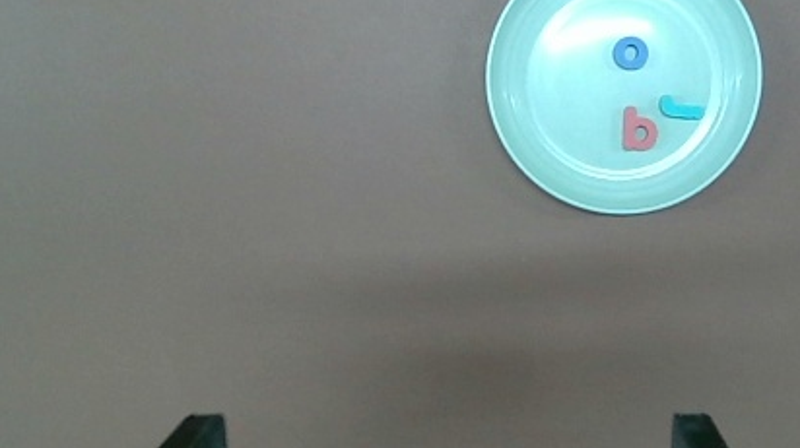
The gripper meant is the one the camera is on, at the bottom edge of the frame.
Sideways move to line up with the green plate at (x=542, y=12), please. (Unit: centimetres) For the green plate at (x=542, y=12): 4 cm to the right.
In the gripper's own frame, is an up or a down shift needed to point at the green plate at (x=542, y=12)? In the gripper's own frame, pointing straight at the green plate at (x=542, y=12) requires the gripper to move up.
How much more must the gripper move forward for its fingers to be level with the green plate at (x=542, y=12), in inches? Still 16 in.
